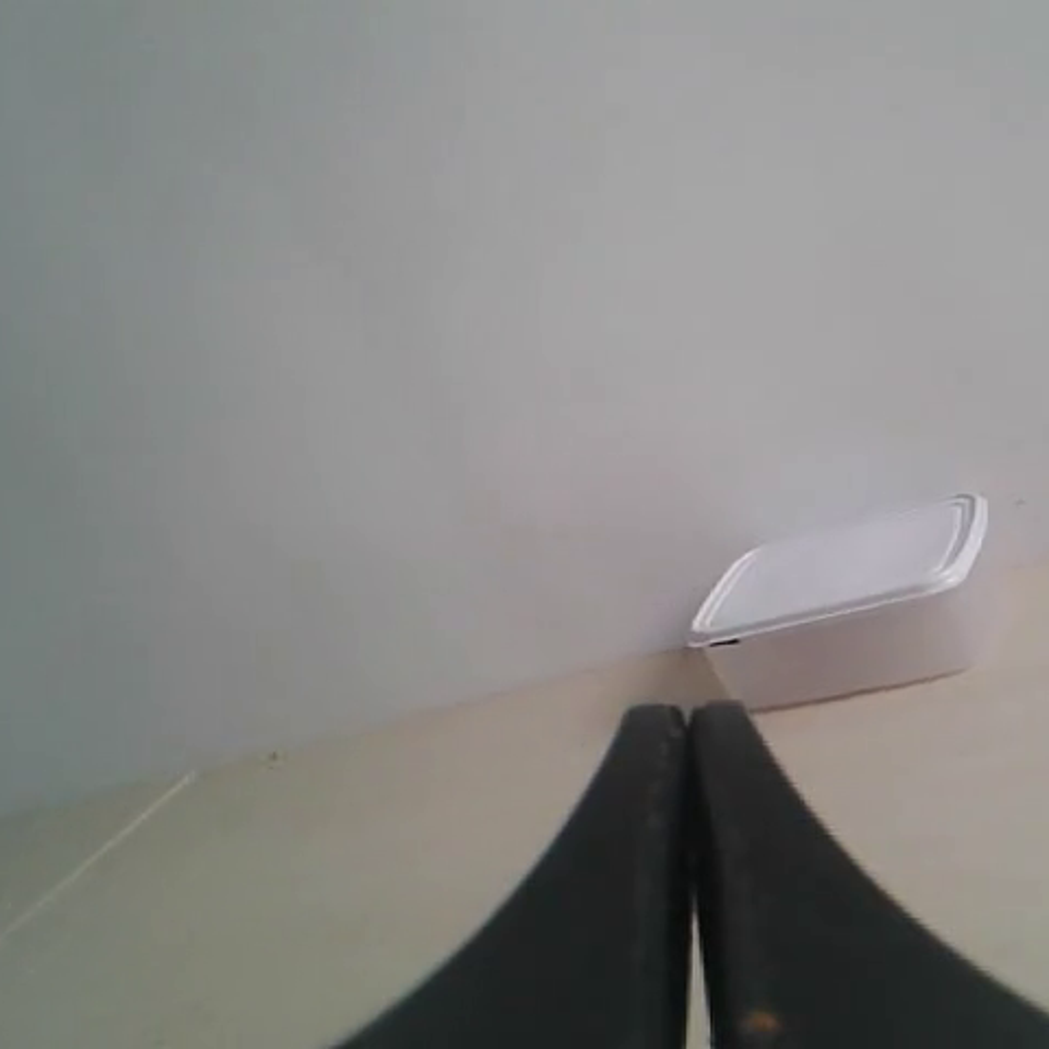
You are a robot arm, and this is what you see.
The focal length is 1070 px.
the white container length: 18cm
